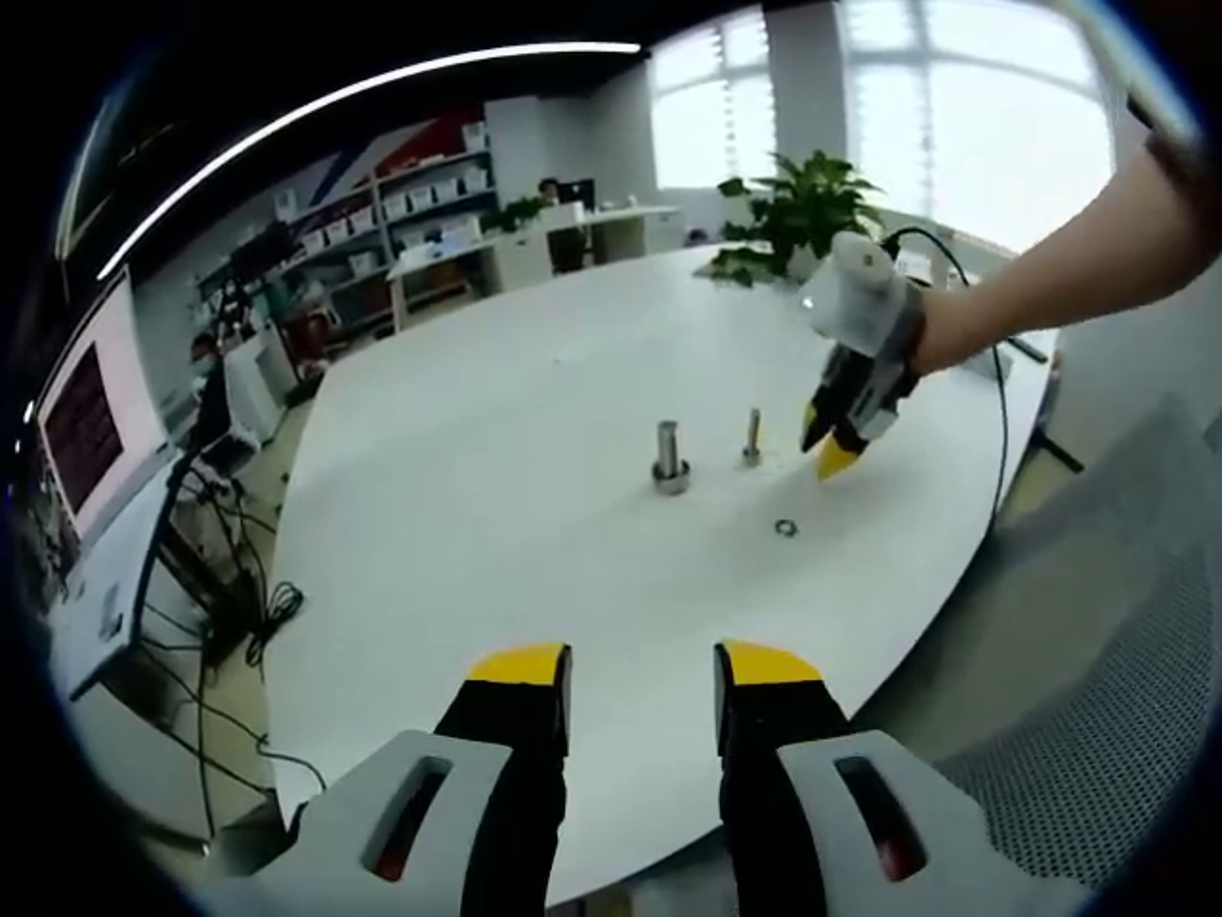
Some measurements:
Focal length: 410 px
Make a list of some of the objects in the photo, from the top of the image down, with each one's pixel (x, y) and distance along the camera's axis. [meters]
computer monitor: [577, 190]; 3.112 m
green potted plant: [522, 211]; 2.797 m
green potted plant: [797, 214]; 0.721 m
white desk: [510, 262]; 2.641 m
white desk: [608, 463]; 0.417 m
metal bolt: [669, 474]; 0.364 m
metal nut: [673, 486]; 0.366 m

